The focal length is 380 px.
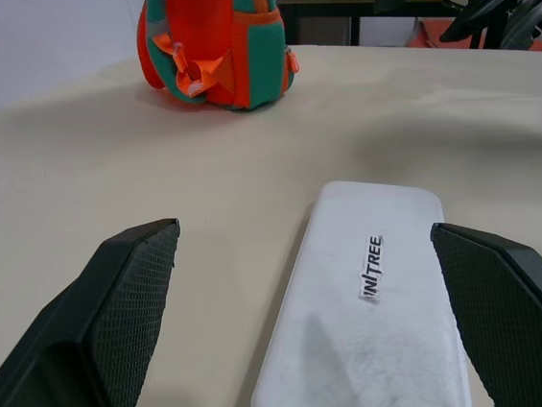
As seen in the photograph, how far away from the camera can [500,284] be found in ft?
0.24

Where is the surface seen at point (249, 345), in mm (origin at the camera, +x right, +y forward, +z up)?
(-11, 189, -71)

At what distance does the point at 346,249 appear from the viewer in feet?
0.67

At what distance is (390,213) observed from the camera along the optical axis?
229mm

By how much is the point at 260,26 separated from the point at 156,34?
111 millimetres

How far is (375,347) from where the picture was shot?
15.2 cm

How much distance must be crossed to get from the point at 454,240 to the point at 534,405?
0.125 ft

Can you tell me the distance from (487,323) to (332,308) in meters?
0.10

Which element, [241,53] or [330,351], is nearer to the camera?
[330,351]

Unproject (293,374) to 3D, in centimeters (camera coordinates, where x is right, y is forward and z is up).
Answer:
(0.9, 14.4, -6.6)

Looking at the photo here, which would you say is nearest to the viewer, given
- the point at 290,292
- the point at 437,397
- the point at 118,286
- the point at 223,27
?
the point at 118,286

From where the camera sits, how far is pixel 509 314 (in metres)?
0.07

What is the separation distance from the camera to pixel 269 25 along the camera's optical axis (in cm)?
38.7

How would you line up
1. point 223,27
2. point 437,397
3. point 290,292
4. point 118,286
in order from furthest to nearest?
point 223,27 → point 290,292 → point 437,397 → point 118,286

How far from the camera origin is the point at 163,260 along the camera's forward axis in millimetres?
92

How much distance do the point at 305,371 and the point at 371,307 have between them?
4.4 centimetres

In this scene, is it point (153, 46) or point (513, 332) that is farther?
point (153, 46)

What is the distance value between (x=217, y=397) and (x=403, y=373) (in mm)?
83

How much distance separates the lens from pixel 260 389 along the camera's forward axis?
0.465ft

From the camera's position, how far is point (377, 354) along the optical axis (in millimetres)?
149

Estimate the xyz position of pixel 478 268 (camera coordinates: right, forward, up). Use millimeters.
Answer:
(45, 80, -14)

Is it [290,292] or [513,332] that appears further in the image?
[290,292]

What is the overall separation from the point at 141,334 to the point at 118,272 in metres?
0.02
